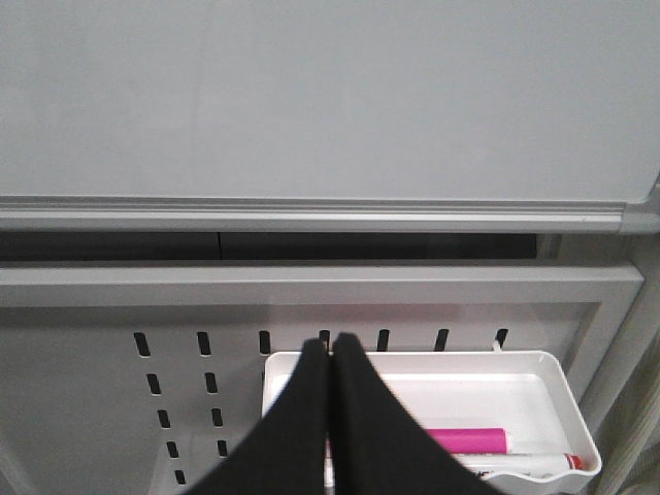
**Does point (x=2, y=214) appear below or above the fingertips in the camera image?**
above

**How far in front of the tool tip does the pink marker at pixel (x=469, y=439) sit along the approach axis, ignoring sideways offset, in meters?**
approx. 0.148 meters

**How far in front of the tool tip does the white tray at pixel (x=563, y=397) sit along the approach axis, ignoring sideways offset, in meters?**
approx. 0.176 meters

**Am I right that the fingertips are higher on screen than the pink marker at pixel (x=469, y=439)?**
yes

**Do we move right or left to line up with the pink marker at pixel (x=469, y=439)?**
right

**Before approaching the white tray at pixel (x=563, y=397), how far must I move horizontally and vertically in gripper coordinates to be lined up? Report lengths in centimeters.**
15.3 centimeters right / 14.6 centimeters down

